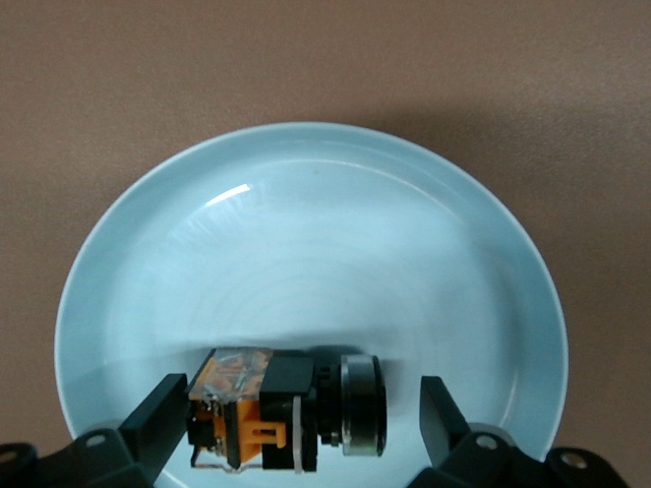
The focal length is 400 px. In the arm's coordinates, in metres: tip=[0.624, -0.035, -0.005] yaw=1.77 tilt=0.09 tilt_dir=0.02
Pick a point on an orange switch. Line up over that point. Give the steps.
Orange switch: pixel (290, 411)
Going straight down, the gripper lands at: (303, 397)
Gap right in the picture: about -0.001 m
Gap up in the picture: about 0.015 m, after correcting for the viewing angle (in raw pixels, the point is below the landing spot)
Picture right, in the arm's axes = (cos(yaw), sin(yaw)) = (cos(1.77), sin(1.77)) = (-0.198, 0.980)
Picture up, in the arm's axes = (-sin(yaw), cos(yaw)) = (-0.980, -0.198)
Move = gap right * picture right + gap up * picture up = -0.001 * (-0.198, 0.980) + 0.015 * (-0.980, -0.198) = (-0.015, -0.004) m
Goal = tip + move = (0.624, -0.035) + (-0.015, -0.004) = (0.609, -0.039) m
Length of the move = sqrt((-0.015)^2 + (-0.004)^2) = 0.016 m
Already lined up (within 0.02 m)? 0.016 < 0.02, so yes
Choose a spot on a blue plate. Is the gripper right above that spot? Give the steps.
Blue plate: pixel (306, 225)
Going straight down, the gripper lands at: (303, 397)
Gap right in the picture: about 0.003 m
Gap up in the picture: about 0.073 m
Picture right, in the arm's axes = (cos(yaw), sin(yaw)) = (cos(1.77), sin(1.77)) = (-0.198, 0.980)
Picture up, in the arm's axes = (-sin(yaw), cos(yaw)) = (-0.980, -0.198)
Move = gap right * picture right + gap up * picture up = 0.003 * (-0.198, 0.980) + 0.073 * (-0.980, -0.198) = (-0.072, -0.012) m
Goal = tip + move = (0.624, -0.035) + (-0.072, -0.012) = (0.552, -0.047) m
Length of the move = sqrt((-0.072)^2 + (-0.012)^2) = 0.073 m
Lined up (within 0.02 m)? 0.073 >= 0.02, so no
